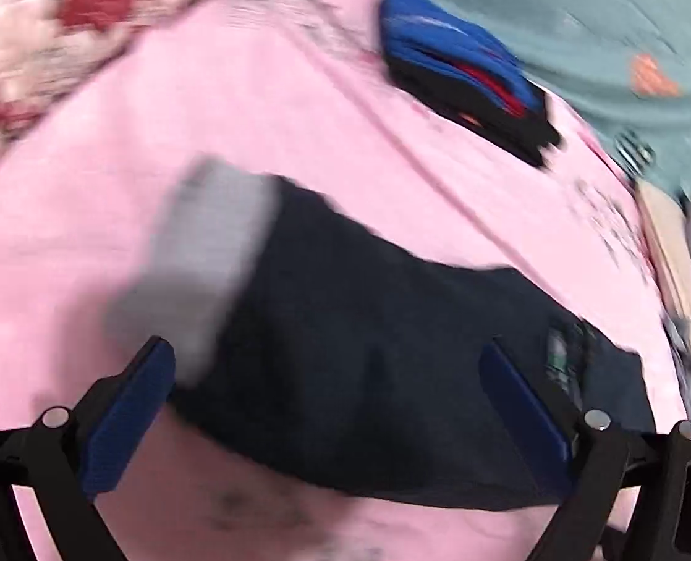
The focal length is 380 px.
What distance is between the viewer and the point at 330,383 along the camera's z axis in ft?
0.53

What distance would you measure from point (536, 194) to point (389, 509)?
1.376ft

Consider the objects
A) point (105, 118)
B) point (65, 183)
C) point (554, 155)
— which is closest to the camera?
point (65, 183)

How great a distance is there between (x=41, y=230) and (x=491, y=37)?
0.60 m

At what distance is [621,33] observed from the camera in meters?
0.49

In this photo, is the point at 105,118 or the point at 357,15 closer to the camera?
the point at 105,118

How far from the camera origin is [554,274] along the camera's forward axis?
0.37m

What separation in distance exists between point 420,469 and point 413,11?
0.52 meters

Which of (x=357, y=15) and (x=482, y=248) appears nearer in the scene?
(x=482, y=248)

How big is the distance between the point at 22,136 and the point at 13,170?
0.097ft

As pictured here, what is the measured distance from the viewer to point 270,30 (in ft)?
1.07

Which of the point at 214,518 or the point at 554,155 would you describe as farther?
the point at 554,155

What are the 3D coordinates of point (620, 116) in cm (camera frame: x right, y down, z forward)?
(65.1, -35.1, 65.3)

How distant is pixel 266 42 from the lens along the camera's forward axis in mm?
315

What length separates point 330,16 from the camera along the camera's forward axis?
1.281ft

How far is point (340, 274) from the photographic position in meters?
0.18

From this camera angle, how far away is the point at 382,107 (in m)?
0.35

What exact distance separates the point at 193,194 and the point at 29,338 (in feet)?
0.34

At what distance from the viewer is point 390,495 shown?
0.521 feet

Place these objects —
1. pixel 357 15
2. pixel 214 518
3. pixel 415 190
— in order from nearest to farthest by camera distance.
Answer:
pixel 214 518 < pixel 415 190 < pixel 357 15

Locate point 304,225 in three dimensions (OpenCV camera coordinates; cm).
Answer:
(-1.9, -2.6, 17.6)

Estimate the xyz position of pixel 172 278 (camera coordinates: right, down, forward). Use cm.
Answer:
(-6.8, 0.1, 13.9)

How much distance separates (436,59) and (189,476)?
0.46m
